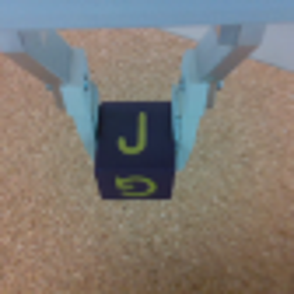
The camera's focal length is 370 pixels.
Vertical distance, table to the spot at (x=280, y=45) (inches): 1.0
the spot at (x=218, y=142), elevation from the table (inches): 0.0
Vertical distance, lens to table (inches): 12.9
